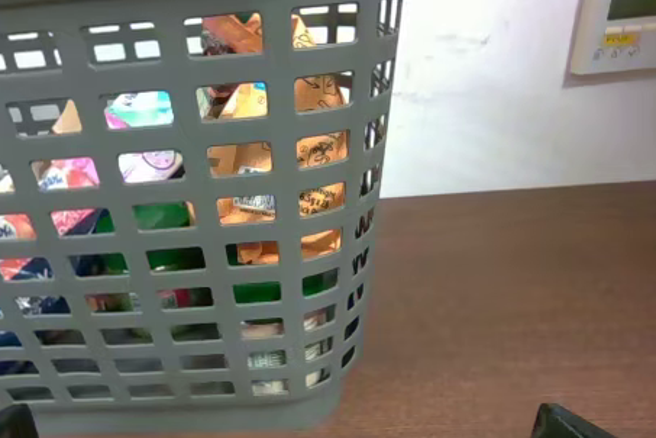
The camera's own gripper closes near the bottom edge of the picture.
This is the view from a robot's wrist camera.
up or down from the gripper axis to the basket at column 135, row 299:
down
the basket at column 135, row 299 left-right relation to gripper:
left
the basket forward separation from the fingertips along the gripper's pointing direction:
13 cm
